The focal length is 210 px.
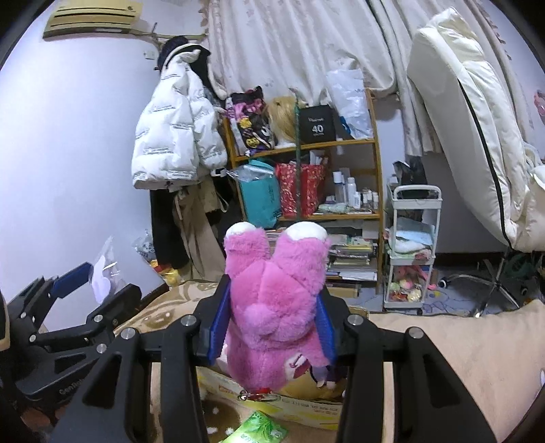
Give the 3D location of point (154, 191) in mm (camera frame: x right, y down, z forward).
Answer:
(-603, -182, 954)

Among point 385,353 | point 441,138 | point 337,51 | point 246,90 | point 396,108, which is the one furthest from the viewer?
point 246,90

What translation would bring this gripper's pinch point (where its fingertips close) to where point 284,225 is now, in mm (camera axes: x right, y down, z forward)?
(61, -41, 930)

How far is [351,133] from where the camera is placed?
0.782 m

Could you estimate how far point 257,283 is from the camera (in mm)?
98

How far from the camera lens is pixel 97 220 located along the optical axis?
0.872m

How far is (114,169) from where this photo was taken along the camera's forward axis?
941 millimetres

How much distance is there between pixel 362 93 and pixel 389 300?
36.25 inches

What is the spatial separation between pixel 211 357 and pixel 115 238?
4.150ft

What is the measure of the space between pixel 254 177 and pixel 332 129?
0.413 m

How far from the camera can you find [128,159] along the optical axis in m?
1.013

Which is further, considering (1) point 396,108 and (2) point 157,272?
(2) point 157,272

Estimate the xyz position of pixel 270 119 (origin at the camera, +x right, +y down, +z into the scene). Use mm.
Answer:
(-8, -521, 933)

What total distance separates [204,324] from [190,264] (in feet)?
3.798

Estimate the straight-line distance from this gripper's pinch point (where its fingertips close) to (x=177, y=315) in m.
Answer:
0.426

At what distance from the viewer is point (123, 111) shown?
0.925 m

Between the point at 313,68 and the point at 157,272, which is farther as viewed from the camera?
the point at 157,272

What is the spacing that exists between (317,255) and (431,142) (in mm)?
992

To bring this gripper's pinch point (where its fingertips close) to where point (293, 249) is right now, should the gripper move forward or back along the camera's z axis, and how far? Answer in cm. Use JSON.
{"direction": "back", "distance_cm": 2.7}

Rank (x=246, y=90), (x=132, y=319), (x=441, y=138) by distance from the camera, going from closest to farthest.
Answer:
(x=132, y=319) < (x=441, y=138) < (x=246, y=90)

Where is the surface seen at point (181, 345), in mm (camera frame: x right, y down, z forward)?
(-32, 42, 60)

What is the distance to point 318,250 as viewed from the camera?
0.100 metres

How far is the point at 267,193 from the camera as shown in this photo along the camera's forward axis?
3.138 ft

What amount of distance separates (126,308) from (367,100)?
3.146ft

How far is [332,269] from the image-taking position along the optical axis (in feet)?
3.379

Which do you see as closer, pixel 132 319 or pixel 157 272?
pixel 132 319

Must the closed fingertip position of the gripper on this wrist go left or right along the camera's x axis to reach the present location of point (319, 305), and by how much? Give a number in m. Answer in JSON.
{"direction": "right", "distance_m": 0.021}
